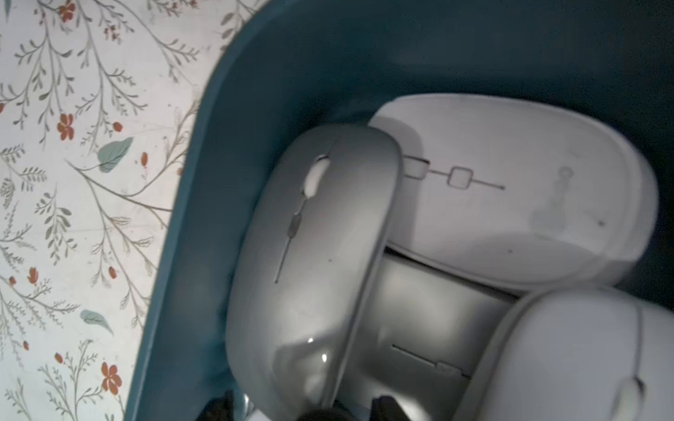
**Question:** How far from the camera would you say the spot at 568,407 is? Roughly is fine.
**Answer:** Depth: 8 centimetres.

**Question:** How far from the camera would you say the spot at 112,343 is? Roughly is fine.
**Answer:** Depth: 18 centimetres.

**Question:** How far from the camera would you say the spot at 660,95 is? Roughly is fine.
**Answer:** Depth: 10 centimetres.

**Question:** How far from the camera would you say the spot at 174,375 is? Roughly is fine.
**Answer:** Depth: 11 centimetres.

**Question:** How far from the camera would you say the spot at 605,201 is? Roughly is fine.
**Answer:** Depth: 10 centimetres.

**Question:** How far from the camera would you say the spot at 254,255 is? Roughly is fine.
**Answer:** Depth: 11 centimetres.

